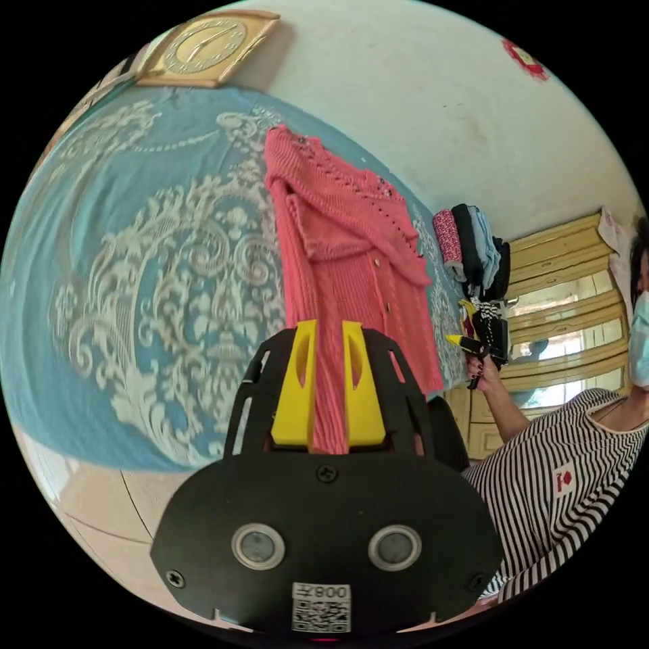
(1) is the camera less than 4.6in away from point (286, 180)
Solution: No
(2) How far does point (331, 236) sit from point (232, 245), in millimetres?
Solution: Roughly 173mm.
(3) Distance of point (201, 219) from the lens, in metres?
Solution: Estimated at 0.21m.
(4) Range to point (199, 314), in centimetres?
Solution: Somewhere near 20cm.
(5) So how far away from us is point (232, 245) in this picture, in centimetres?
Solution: I'd estimate 24cm.
